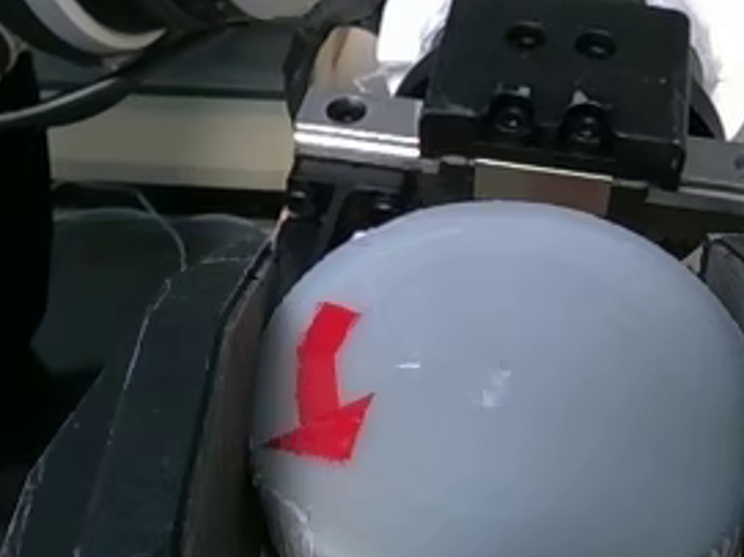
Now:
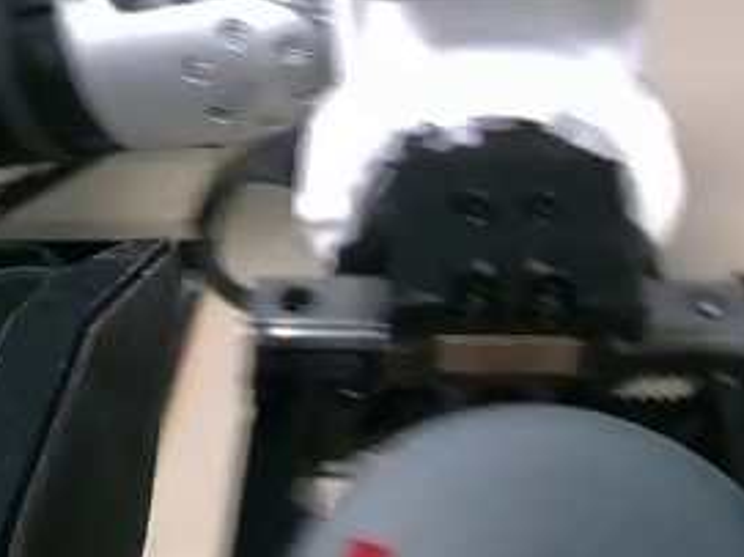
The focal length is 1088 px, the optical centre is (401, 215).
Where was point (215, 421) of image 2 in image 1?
hidden
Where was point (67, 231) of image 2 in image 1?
[162, 174]
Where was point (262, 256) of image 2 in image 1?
hidden
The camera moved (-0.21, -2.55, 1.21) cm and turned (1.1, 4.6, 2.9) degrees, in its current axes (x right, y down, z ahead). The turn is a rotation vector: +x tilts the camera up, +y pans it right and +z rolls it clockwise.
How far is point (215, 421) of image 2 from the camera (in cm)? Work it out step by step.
Same point in image 1: hidden, so can't triangulate
Depth ≈ 35.4 cm
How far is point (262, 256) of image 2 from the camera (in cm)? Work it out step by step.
Same point in image 1: hidden, so can't triangulate
Depth ≈ 41.9 cm
